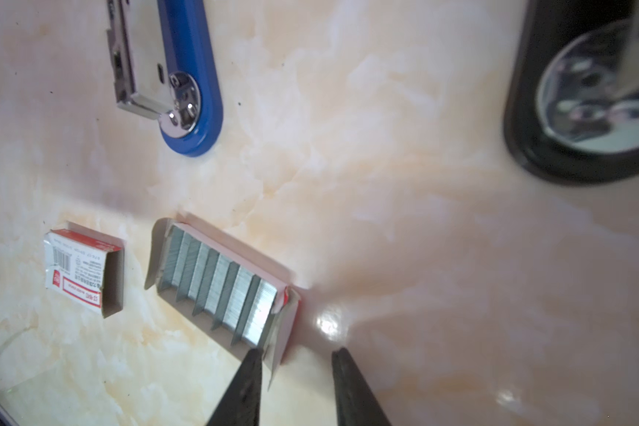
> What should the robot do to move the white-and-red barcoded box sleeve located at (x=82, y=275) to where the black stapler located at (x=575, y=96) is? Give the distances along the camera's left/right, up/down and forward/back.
right: 20.8 cm; up: 6.2 cm; back: 9.7 cm
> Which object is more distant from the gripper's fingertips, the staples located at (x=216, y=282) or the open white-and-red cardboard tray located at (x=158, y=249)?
the open white-and-red cardboard tray
